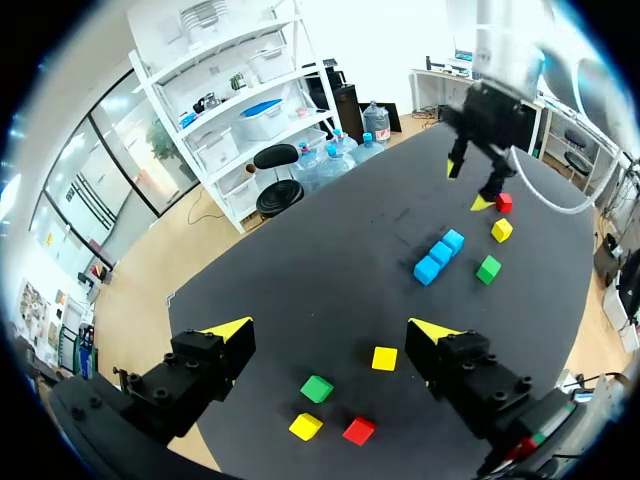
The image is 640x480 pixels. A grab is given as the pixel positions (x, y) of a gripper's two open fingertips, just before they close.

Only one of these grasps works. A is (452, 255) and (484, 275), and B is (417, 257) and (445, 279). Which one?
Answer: B

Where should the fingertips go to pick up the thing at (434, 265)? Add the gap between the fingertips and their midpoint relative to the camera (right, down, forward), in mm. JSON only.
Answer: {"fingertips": [[427, 250], [450, 268]], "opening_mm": 53, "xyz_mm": [185, 26, 324]}

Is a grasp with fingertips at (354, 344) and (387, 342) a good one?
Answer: No

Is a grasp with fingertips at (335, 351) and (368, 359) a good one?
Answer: No

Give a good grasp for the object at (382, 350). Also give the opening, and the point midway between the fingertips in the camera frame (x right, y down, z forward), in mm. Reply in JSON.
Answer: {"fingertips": [[367, 358], [402, 361]], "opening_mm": 50, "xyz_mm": [76, 161, 254]}

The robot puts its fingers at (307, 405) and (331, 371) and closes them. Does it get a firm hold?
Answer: Yes

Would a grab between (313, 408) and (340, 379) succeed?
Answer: Yes

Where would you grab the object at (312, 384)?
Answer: [[306, 378], [334, 399]]

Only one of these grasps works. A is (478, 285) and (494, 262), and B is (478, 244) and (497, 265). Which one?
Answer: A

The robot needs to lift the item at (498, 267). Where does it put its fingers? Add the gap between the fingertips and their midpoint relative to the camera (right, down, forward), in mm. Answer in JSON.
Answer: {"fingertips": [[466, 277], [503, 268]], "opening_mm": 82, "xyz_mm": [264, 48, 282]}

